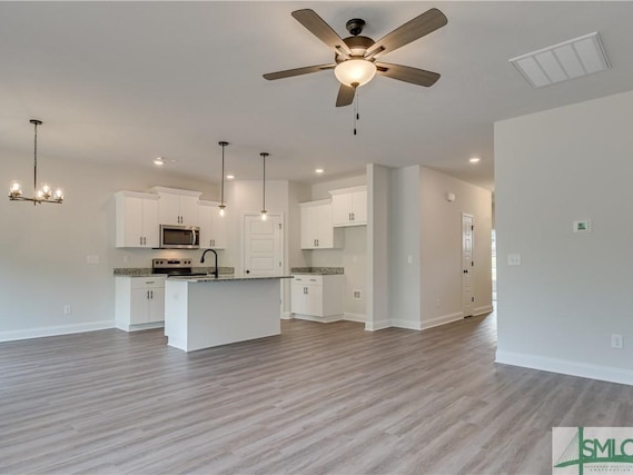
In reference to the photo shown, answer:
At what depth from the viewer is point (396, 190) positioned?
22.3 ft

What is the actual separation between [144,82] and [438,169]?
4.98 metres

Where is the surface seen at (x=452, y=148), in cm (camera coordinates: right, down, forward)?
(189, -124, 549)

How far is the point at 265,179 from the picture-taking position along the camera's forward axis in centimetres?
766

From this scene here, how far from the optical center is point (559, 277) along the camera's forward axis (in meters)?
4.06

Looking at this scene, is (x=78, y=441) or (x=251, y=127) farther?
(x=251, y=127)

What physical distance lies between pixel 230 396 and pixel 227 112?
2.80 metres

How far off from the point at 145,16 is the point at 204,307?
3425 mm

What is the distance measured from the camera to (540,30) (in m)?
2.66

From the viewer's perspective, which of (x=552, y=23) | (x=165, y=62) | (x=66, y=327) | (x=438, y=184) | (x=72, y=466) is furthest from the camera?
(x=438, y=184)

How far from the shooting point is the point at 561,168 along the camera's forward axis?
161 inches

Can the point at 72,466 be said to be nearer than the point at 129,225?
Yes

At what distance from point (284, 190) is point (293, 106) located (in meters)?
3.81

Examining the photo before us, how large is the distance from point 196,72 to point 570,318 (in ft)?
13.9

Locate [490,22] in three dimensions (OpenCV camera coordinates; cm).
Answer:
(113, -140, 257)

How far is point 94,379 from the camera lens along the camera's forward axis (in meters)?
3.73

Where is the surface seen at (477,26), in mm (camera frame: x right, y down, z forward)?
(1067, -1401, 2611)

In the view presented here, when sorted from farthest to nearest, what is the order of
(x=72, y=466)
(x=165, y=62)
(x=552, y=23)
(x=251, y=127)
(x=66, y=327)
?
(x=66, y=327), (x=251, y=127), (x=165, y=62), (x=552, y=23), (x=72, y=466)

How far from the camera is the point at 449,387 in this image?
3.56m

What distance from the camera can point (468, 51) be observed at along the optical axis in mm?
2930

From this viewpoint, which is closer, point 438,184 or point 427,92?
point 427,92

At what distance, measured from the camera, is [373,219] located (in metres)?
6.39

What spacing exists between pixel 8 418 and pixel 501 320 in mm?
4609
